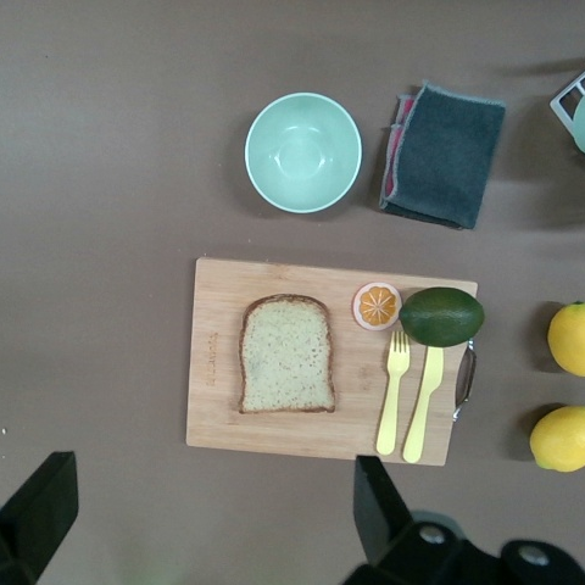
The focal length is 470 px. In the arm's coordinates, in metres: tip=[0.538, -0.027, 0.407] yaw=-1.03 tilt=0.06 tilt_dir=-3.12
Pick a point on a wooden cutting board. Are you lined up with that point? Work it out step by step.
Wooden cutting board: at (228, 285)
Going straight down, the gripper lands at: (249, 288)
Gap right in the image ≈ -0.024 m
Gap up in the image ≈ 0.004 m
Image right, in the arm's axes = (cos(yaw), sin(yaw)) = (cos(-1.03), sin(-1.03)) = (0.515, -0.857)
Image up, in the arm's axes = (-sin(yaw), cos(yaw)) = (0.857, 0.515)
Move = gap right × image right + gap up × image up = -0.024 × (0.515, -0.857) + 0.004 × (0.857, 0.515) = (-0.009, 0.023) m
New position = tip + move = (0.538, -0.027) + (-0.009, 0.023) = (0.529, -0.004) m
Distance to move = √((-0.009)² + 0.023²) = 0.025 m
Lined up (within 0.02 m)? 0.025 ≥ 0.02, so no
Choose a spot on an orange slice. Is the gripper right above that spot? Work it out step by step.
Orange slice: at (377, 301)
Going straight down, the gripper lands at: (249, 288)
Gap right in the image ≈ 0.149 m
Gap up in the image ≈ -0.016 m
Image right, in the arm's axes = (cos(yaw), sin(yaw)) = (cos(-1.03), sin(-1.03)) = (0.515, -0.857)
Image up, in the arm's axes = (-sin(yaw), cos(yaw)) = (0.857, 0.515)
Move = gap right × image right + gap up × image up = 0.149 × (0.515, -0.857) + (-0.016) × (0.857, 0.515) = (0.063, -0.136) m
New position = tip + move = (0.538, -0.027) + (0.063, -0.136) = (0.601, -0.163) m
Distance to move = √(0.063² + (-0.136)²) = 0.150 m
Lined up (within 0.02 m)? 0.150 ≥ 0.02, so no
